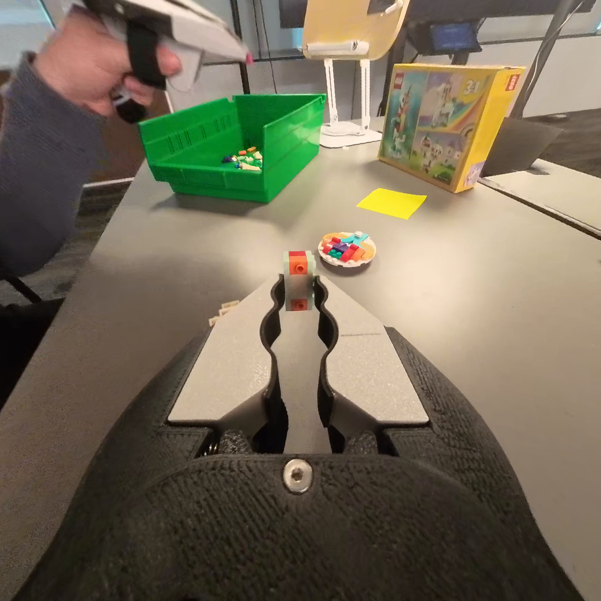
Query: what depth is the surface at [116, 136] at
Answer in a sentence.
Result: The distance from the camera to the surface at [116, 136] comes out to 219.8 cm.
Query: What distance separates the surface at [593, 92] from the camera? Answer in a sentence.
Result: Seen from the camera, the surface at [593, 92] lies at a depth of 316.2 cm.
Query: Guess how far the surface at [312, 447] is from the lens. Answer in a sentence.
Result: In this image, the depth of the surface at [312, 447] is roughly 15.4 cm.
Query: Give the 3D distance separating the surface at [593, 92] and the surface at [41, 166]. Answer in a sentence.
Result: The 3D distance between the surface at [593, 92] and the surface at [41, 166] comes to 548.3 cm.
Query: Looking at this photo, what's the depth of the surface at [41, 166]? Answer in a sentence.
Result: The surface at [41, 166] has a depth from the camera of 26.0 cm.
